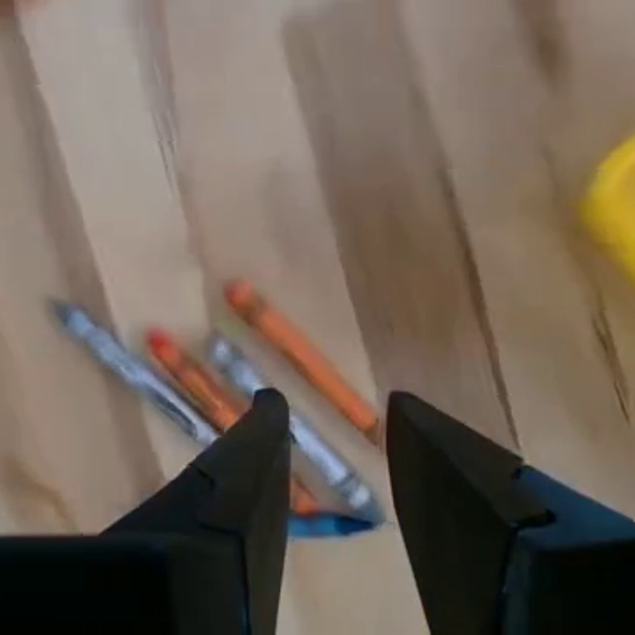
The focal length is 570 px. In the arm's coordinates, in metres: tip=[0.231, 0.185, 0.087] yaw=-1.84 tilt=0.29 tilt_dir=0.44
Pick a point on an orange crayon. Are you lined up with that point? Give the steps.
Orange crayon: at (298, 357)
Where the gripper would land: (374, 334)
Offset right in the image ~ -0.025 m
Offset up in the image ~ -0.007 m
Image right, in the arm's axes = (cos(yaw), sin(yaw)) = (cos(-1.84), sin(-1.84)) = (-0.266, -0.964)
Image up, in the arm's axes = (-sin(yaw), cos(yaw)) = (0.964, -0.266)
Move = offset right * image right + offset up * image up = -0.025 * (-0.266, -0.964) + (-0.007) * (0.964, -0.266) = (0.000, 0.026) m
New position = tip + move = (0.231, 0.185) + (0.000, 0.026) = (0.231, 0.211) m
Distance to move = sqrt(0.000**2 + 0.026**2) = 0.026 m
Lined up (within 0.02 m)? 0.026 >= 0.02, so no
